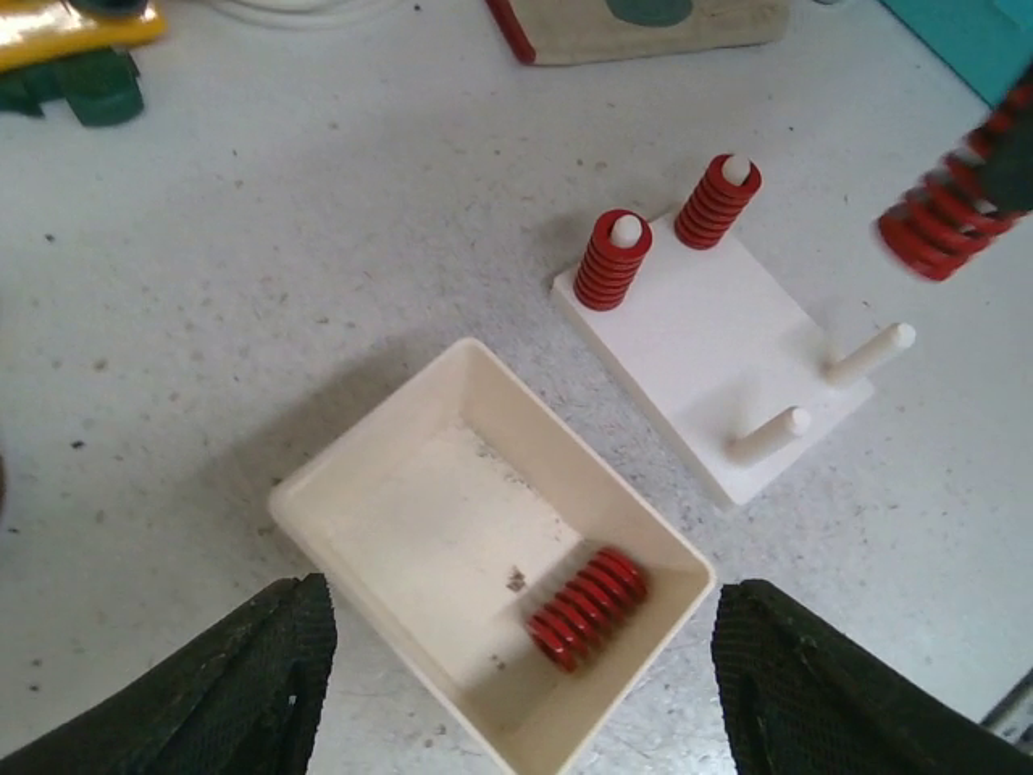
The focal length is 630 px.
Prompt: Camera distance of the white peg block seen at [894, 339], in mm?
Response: ~308mm

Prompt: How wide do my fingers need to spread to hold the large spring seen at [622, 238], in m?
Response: ~0.027m

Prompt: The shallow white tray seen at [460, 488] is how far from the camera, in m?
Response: ~0.319m

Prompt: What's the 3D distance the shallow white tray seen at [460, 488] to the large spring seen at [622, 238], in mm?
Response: ~147mm

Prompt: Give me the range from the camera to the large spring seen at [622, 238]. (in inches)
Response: ~12.1in

